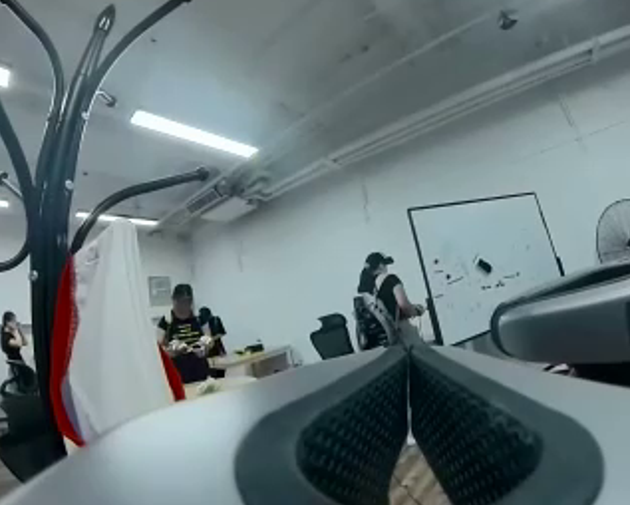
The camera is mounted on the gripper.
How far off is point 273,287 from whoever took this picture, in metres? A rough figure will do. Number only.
4.58
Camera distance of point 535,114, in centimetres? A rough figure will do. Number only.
226
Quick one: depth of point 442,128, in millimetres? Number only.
2969
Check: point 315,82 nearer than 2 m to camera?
nope
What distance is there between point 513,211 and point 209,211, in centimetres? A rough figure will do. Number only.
409
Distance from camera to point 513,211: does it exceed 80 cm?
yep
